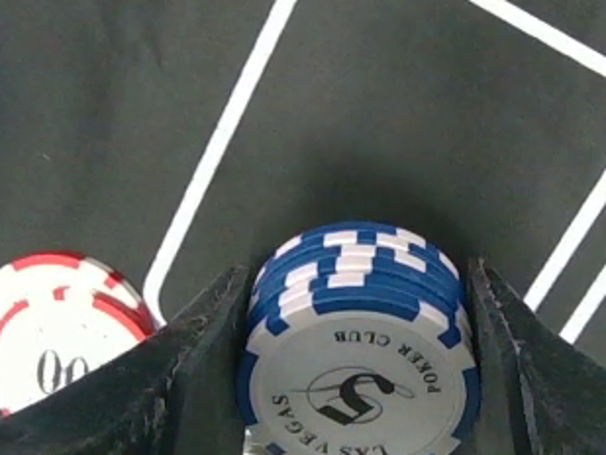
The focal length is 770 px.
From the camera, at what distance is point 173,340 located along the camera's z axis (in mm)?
110

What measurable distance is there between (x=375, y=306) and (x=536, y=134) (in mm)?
48

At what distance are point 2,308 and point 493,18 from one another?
11.7 centimetres

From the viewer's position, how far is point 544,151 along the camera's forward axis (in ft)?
0.458

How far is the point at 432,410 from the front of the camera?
0.416 feet

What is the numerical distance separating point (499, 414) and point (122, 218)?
0.089m

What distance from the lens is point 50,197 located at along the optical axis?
6.49 inches

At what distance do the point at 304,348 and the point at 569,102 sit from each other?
0.213 feet

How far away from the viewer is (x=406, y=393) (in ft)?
0.412

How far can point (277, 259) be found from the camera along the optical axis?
136mm

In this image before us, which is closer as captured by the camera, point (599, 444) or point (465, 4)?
point (599, 444)

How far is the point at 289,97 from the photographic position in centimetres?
14.7

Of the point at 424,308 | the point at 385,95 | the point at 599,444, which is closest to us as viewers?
the point at 599,444

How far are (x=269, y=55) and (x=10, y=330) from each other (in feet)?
0.263

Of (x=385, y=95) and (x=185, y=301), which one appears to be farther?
(x=185, y=301)

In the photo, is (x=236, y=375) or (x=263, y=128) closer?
(x=236, y=375)

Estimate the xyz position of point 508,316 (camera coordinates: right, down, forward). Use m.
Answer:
(0.031, 0.013, 0.114)

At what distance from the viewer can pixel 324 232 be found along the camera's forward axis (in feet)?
0.442

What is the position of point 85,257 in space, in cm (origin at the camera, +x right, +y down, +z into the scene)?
(-4.4, 0.6, 16.6)

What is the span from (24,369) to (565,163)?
0.120 m

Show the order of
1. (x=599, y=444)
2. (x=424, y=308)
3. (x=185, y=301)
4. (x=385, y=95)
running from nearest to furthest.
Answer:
(x=599, y=444)
(x=424, y=308)
(x=385, y=95)
(x=185, y=301)

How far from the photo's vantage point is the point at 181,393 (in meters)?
0.096

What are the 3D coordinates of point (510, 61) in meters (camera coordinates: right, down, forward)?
(0.038, -0.030, 0.136)
